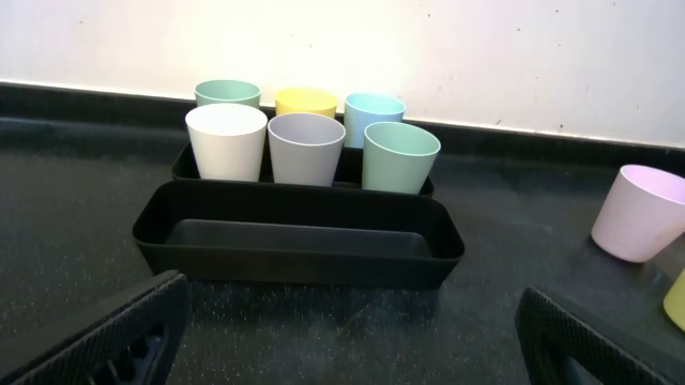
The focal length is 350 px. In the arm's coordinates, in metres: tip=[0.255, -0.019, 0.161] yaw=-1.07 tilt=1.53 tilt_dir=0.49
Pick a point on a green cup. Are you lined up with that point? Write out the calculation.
Green cup: pixel (391, 154)
Going straight down, the gripper lands: below the image
Gap right in the image ≈ 0.043 m
Gap up in the image ≈ 0.232 m
Image right, in the arm's axes = (cos(yaw), sin(yaw)) = (cos(-1.07), sin(-1.07)) = (0.480, -0.877)
Image up, in the arm's axes = (-sin(yaw), cos(yaw)) = (0.877, 0.480)
Move = gap right × image right + gap up × image up = 0.043 × (0.480, -0.877) + 0.232 × (0.877, 0.480) = (0.224, 0.074) m
Goal = tip + move = (0.255, -0.019) + (0.224, 0.074) = (0.479, 0.055) m
Length of the move = √(0.224² + 0.074²) = 0.236 m
Lined up (within 0.02 m)? 0.236 ≥ 0.02, so no
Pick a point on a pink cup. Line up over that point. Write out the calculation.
Pink cup: pixel (640, 219)
Going straight down, the gripper lands: below the image
Gap right in the image ≈ 0.296 m
Gap up in the image ≈ 0.231 m
Image right, in the arm's axes = (cos(yaw), sin(yaw)) = (cos(-1.07), sin(-1.07)) = (0.480, -0.877)
Image up, in the arm's axes = (-sin(yaw), cos(yaw)) = (0.877, 0.480)
Move = gap right × image right + gap up × image up = 0.296 × (0.480, -0.877) + 0.231 × (0.877, 0.480) = (0.345, -0.149) m
Goal = tip + move = (0.255, -0.019) + (0.345, -0.149) = (0.600, -0.168) m
Length of the move = √(0.345² + (-0.149)²) = 0.376 m
Lined up before the move (within 0.02 m)? 0.376 ≥ 0.02, so no
